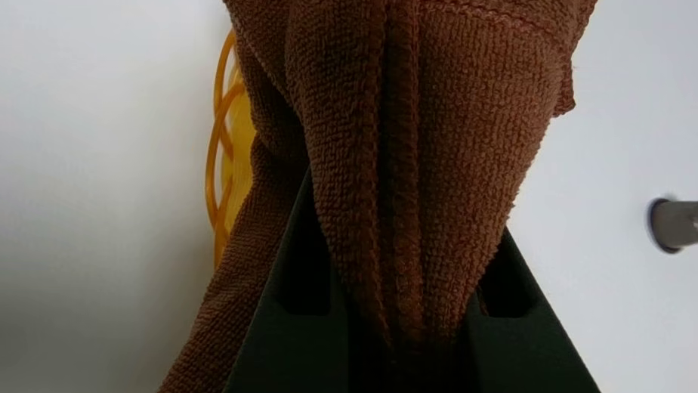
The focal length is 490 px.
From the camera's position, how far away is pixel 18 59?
18.4 centimetres

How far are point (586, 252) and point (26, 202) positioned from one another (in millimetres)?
288

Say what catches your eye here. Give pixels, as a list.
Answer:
- towel (399, 60)

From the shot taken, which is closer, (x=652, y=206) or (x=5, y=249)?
(x=5, y=249)

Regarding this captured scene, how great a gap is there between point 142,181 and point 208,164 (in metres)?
0.03

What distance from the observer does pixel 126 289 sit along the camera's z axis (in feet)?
0.60

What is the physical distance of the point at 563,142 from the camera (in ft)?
1.02

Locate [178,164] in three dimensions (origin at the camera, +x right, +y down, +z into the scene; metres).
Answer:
(-0.070, -0.013, 0.200)

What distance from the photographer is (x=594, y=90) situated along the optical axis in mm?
333

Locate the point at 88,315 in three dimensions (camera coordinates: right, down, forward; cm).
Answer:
(-9.5, 4.3, 17.8)

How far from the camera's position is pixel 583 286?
0.29 m

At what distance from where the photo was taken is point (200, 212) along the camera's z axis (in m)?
0.20

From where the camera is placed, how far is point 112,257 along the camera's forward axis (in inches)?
7.24

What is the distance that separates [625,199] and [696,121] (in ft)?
0.36

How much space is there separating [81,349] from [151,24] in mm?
134

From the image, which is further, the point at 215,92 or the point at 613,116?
the point at 613,116

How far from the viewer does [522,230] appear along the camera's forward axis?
281mm

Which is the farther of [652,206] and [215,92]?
[652,206]
